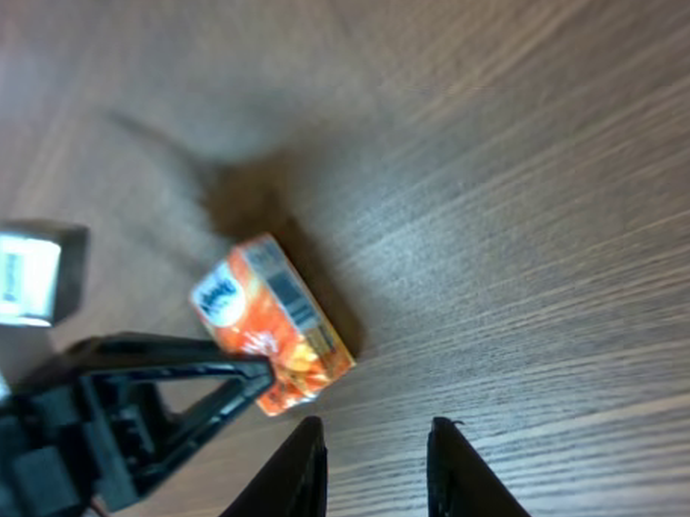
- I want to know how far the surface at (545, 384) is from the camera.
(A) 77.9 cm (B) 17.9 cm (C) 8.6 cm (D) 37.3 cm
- B
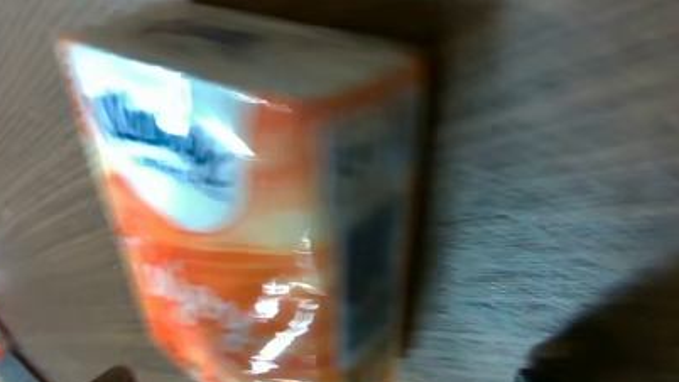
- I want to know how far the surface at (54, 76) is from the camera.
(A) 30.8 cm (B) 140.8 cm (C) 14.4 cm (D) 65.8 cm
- C
